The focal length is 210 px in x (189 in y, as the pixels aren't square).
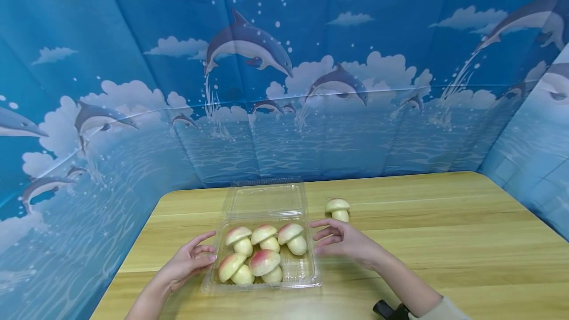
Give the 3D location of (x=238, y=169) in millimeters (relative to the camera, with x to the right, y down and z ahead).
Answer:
(-128, 34, 697)

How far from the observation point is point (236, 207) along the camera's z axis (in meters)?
0.623

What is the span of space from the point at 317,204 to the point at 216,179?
1.129 feet

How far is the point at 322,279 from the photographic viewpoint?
44.1cm

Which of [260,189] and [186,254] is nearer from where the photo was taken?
[186,254]

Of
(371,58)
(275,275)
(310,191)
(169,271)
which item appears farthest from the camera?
(310,191)

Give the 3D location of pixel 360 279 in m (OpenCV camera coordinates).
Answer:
(0.171, 0.272, 0.432)

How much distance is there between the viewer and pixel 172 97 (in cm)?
51.4

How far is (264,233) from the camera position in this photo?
0.479 meters

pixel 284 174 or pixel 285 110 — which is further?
pixel 284 174

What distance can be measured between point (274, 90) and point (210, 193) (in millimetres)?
425

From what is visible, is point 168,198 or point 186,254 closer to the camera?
point 186,254

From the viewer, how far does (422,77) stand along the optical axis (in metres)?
0.486

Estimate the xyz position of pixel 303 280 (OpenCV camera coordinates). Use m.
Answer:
(0.056, 0.279, 0.439)

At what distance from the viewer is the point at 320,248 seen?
1.252 ft

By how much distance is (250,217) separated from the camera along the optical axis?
23.01 inches

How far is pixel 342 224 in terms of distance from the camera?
400 millimetres

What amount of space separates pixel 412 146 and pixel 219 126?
0.550 metres

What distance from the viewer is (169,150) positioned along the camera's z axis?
0.610 metres

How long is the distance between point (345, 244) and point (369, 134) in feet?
1.181

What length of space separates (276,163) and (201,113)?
0.275 m

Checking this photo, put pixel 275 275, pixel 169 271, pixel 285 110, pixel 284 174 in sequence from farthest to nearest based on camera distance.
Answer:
pixel 284 174 → pixel 285 110 → pixel 275 275 → pixel 169 271

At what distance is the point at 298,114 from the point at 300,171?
21.9 cm
